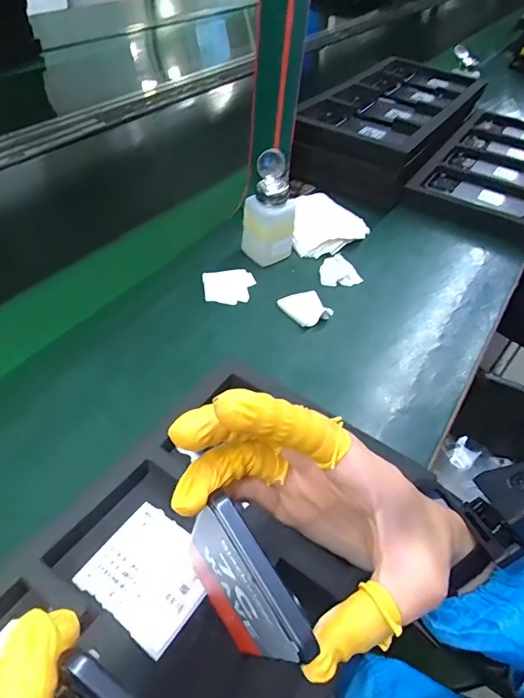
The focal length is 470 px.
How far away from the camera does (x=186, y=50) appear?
8.132 ft

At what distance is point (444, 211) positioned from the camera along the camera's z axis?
741mm

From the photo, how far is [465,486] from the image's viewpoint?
2.386 feet

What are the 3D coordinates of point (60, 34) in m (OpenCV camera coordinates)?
(-0.867, -1.352, 1.997)

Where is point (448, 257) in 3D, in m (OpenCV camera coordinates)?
(0.264, -0.130, 0.668)

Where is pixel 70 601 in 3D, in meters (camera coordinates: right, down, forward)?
(-0.128, 0.169, 0.306)

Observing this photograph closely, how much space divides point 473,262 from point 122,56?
7.745 feet

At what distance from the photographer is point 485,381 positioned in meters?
0.728

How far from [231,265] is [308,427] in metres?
0.449

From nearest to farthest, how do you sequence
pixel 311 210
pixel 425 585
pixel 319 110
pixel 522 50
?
pixel 425 585, pixel 311 210, pixel 319 110, pixel 522 50

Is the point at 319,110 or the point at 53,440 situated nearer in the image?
the point at 53,440

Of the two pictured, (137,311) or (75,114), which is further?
(75,114)

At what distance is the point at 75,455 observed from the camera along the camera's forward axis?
0.419 metres

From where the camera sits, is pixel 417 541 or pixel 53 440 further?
pixel 53 440

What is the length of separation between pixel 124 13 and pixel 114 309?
194.6cm

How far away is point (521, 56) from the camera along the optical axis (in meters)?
1.306

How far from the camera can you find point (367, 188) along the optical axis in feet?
2.388

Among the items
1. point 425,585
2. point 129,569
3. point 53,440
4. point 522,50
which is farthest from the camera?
point 522,50

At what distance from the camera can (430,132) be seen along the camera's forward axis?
27.14 inches

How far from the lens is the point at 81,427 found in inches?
16.90

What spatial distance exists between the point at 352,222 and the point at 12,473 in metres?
0.525

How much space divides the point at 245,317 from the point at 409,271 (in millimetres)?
240

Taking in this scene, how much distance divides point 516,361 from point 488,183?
0.800m
